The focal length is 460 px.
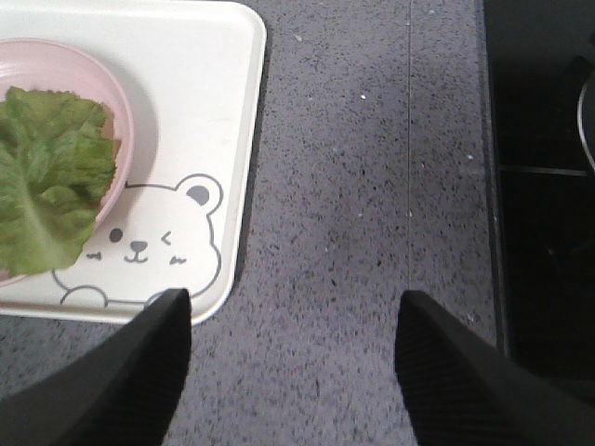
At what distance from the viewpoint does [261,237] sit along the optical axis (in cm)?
30.4

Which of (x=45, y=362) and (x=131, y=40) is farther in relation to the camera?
(x=131, y=40)

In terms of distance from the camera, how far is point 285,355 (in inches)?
10.85

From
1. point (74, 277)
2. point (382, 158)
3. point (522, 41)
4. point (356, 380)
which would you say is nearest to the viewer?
point (356, 380)

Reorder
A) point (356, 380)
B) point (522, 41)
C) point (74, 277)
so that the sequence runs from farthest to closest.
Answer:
point (522, 41) → point (74, 277) → point (356, 380)

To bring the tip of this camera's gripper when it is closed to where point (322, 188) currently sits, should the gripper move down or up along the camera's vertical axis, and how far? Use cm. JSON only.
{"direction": "up", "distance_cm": 4.4}

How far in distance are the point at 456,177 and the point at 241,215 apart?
14.9cm

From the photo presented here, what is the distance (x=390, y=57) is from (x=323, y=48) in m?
0.053

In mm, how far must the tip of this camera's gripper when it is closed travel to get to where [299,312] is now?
168

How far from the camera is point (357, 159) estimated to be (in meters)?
0.324

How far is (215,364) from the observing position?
0.275m

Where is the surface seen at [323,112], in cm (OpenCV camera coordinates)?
(2.0, -7.1, 34.1)

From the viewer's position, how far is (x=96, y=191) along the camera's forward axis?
0.976 ft

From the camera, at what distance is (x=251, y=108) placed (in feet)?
1.105

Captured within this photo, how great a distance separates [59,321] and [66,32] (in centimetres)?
23.0

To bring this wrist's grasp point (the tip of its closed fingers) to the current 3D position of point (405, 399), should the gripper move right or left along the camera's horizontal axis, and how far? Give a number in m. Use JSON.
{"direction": "right", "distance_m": 0.027}

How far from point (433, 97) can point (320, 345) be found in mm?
198

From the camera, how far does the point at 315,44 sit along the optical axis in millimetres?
361

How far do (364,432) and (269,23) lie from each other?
29.7 cm

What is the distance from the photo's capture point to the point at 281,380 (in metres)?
0.271

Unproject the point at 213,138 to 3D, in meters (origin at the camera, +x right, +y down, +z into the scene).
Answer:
(-0.060, -0.050, 0.329)

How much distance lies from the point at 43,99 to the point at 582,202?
1.212ft

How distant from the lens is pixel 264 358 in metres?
0.276

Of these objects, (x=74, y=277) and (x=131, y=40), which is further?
(x=131, y=40)

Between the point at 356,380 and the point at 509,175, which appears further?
the point at 509,175

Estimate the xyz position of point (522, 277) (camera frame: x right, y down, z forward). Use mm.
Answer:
(140, 43, 288)

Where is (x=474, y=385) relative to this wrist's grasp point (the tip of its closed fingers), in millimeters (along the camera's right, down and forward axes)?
(29, -1, -44)
